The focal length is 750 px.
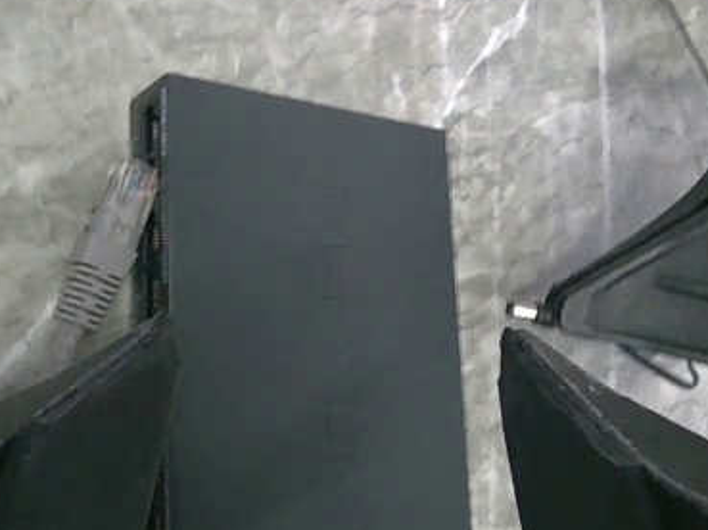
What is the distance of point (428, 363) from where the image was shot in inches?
9.13

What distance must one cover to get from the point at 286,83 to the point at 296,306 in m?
0.081

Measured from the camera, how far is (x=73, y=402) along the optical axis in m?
0.101

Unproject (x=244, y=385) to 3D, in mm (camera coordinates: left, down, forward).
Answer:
(28, 30, 192)

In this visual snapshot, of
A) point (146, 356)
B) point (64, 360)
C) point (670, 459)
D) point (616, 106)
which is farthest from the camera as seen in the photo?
point (616, 106)

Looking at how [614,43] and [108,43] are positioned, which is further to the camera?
[614,43]

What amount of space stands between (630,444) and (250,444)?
12.2cm

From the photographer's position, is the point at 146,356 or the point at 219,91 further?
the point at 219,91

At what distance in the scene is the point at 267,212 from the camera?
20.3cm

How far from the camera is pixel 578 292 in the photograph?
0.247 metres

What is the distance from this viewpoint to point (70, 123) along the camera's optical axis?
200 millimetres

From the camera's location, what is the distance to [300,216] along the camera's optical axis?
20.9 cm

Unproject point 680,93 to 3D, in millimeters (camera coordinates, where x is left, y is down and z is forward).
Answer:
(-177, -93, 401)

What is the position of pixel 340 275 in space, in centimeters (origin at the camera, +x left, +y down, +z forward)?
(0.4, 0.3, 21.5)

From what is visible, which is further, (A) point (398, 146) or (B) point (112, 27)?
(A) point (398, 146)

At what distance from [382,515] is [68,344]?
98mm

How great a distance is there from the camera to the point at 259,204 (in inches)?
7.94

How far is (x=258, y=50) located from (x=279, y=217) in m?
0.066

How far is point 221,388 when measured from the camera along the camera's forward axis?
18.8 cm

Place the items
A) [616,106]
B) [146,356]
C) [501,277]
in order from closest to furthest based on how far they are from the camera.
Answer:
1. [146,356]
2. [501,277]
3. [616,106]

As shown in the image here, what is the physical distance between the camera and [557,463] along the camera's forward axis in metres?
0.105

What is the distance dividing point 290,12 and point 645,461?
205 millimetres

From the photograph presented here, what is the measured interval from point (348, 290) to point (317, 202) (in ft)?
0.088
